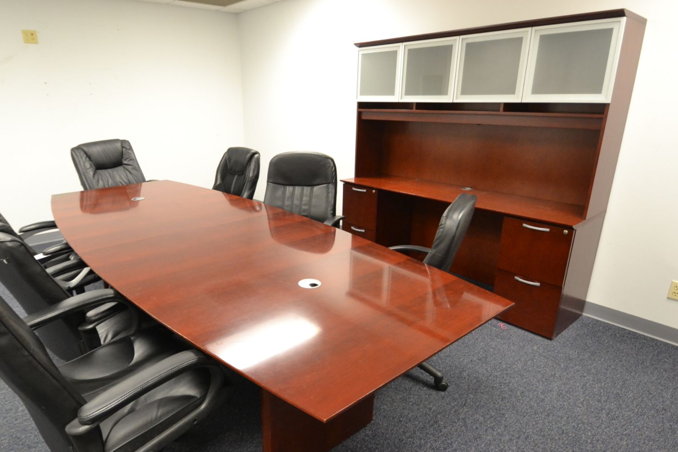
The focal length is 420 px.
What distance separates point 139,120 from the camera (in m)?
4.86

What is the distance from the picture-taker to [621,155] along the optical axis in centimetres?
278

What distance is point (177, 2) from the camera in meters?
4.70

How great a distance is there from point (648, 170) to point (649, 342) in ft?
3.60

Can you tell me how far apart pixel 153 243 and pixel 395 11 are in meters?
2.99

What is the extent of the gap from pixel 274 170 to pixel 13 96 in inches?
117

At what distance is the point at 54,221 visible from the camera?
2668 mm

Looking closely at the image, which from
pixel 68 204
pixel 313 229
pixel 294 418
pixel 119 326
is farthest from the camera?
pixel 68 204

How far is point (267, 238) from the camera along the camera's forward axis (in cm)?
226

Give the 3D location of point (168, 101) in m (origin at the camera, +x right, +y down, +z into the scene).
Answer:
(-2.12, -1.53, 5.04)

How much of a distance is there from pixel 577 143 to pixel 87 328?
308 cm

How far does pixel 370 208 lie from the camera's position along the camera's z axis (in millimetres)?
3626

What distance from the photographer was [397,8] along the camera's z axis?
12.4ft

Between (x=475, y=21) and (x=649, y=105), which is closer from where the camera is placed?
(x=649, y=105)

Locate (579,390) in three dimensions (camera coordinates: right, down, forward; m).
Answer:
(1.28, 0.88, 2.29)

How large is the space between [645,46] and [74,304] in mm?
3330

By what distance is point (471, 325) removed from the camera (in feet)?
4.71

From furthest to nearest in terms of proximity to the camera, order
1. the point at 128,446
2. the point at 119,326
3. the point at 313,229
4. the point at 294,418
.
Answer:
the point at 313,229, the point at 119,326, the point at 294,418, the point at 128,446

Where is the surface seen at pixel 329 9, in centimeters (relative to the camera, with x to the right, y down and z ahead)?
(-11, -224, 434)

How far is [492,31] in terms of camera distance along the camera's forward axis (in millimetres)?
2784

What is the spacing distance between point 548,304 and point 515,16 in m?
2.05

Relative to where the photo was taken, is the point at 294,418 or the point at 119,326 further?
the point at 119,326

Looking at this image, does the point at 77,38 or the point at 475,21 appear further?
the point at 77,38
